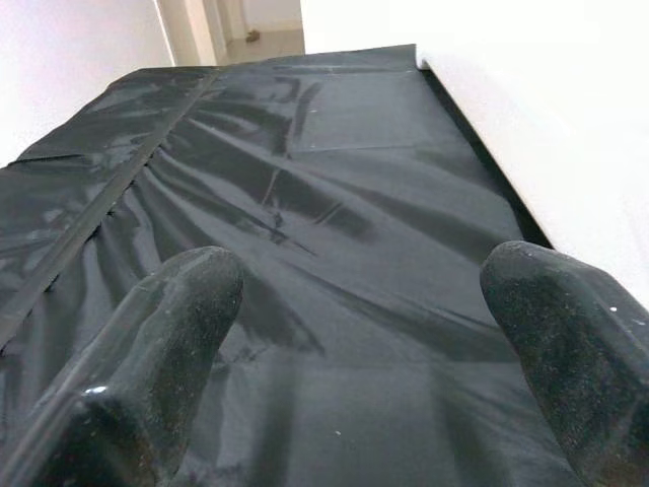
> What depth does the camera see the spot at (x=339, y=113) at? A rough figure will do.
approx. 19 in
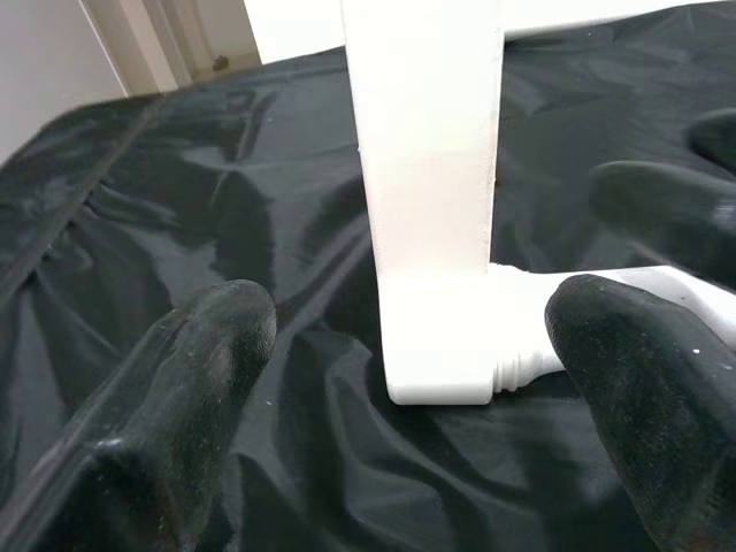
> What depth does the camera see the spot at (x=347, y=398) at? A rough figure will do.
approx. 8 in
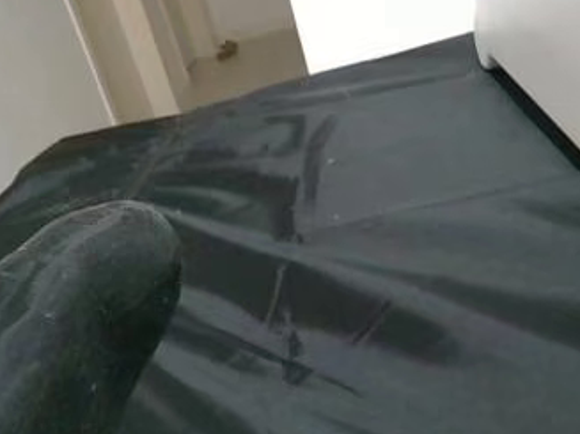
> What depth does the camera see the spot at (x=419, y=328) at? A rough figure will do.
approx. 13 in
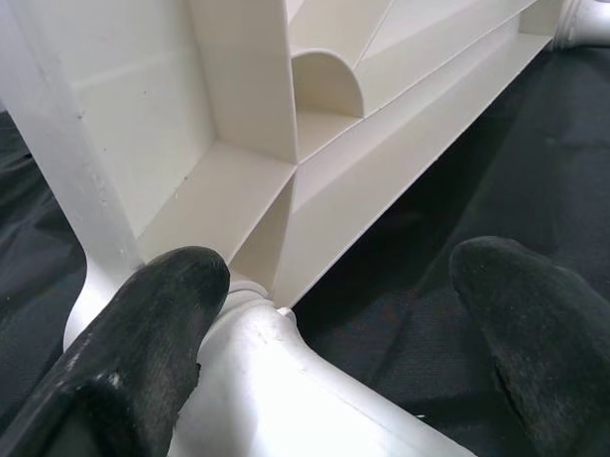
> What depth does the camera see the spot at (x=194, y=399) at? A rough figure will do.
approx. 4 in
